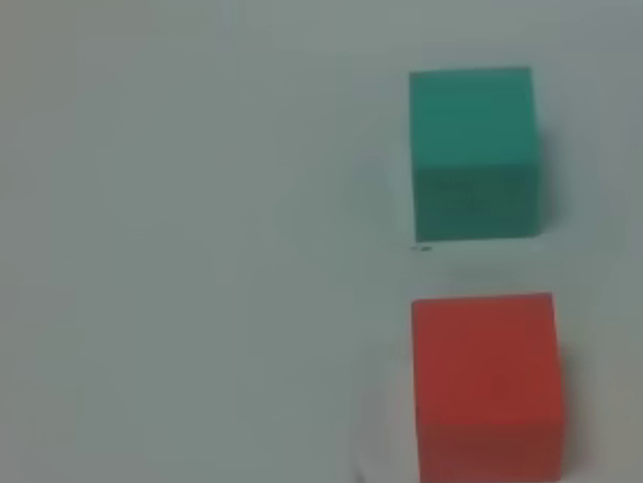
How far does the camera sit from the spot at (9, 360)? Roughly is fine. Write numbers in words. forty-one centimetres
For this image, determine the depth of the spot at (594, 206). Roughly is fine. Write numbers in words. forty-three centimetres
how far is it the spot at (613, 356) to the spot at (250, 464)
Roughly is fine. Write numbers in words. eleven centimetres
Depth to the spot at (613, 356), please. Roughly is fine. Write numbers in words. forty centimetres
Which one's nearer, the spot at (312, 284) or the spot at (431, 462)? the spot at (431, 462)
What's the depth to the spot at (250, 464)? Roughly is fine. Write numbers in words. thirty-nine centimetres
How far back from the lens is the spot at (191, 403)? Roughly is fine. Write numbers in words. forty centimetres
